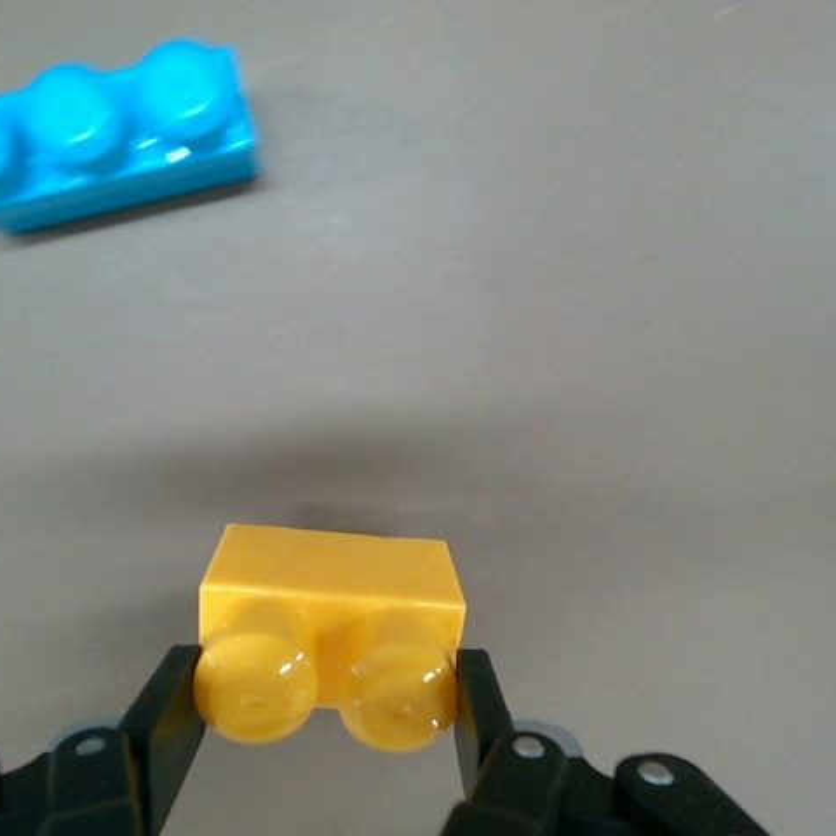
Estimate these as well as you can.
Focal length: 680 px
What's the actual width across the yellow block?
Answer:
6.1 cm
